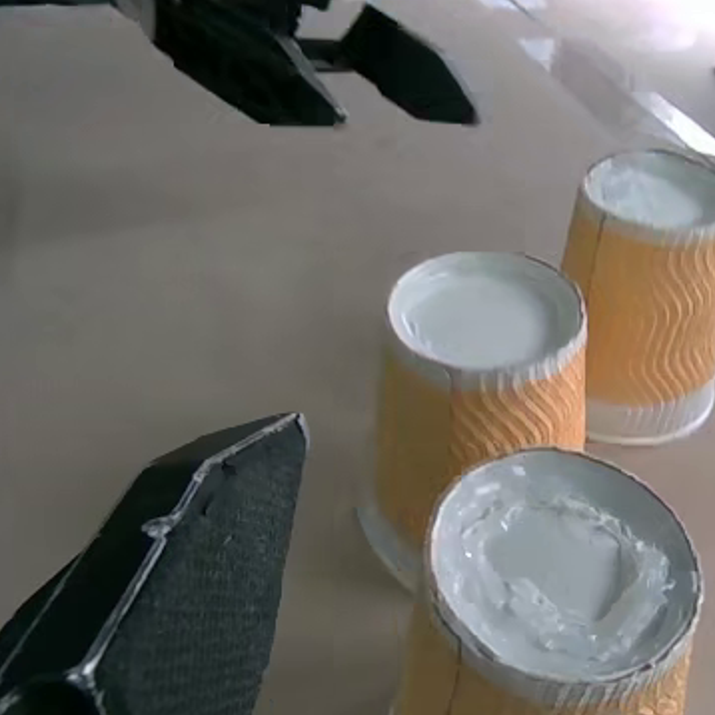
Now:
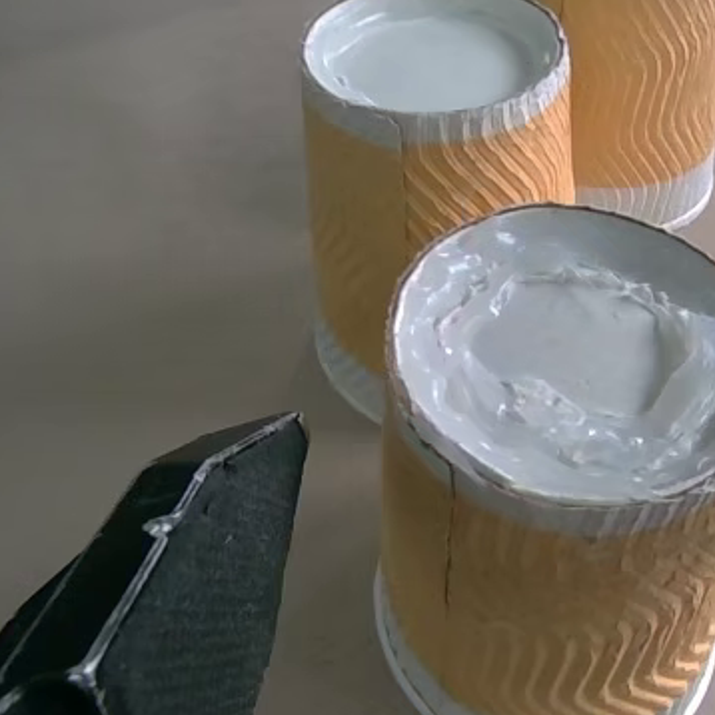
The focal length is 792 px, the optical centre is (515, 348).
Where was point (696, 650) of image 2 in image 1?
out of view
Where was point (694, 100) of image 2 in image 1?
[696, 342]
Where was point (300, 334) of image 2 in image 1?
[354, 499]
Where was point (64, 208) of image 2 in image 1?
[178, 368]
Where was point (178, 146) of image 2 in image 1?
[275, 323]
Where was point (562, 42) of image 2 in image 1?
[582, 315]
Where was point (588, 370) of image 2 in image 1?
[563, 584]
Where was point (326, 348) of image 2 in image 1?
[375, 517]
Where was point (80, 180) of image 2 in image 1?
[193, 345]
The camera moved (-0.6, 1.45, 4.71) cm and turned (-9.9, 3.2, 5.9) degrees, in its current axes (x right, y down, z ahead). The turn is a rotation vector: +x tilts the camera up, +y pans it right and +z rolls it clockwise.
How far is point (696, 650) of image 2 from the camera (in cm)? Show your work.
Match in image 1: out of view, so can't triangulate
Estimated depth ~ 13.4 cm
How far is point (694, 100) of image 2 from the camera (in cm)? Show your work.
Match in image 1: (696, 342)
Lens distortion: small
With the camera's turn undone = (696, 342) rotated by (9.9, -3.2, -5.9) degrees = (644, 188)
Parallax in y = 188 - 100 = 88 px
Pixels from centre = 188 - 348 = -160 px
Depth = (focal length * move down - pixels from centre * move ahead) / parallax = (792 * 1.45 - (-160) * 4.71) / 88 = (1148.4 - (-753.6)) / 88 = 1902 / 88 = 21.6 cm
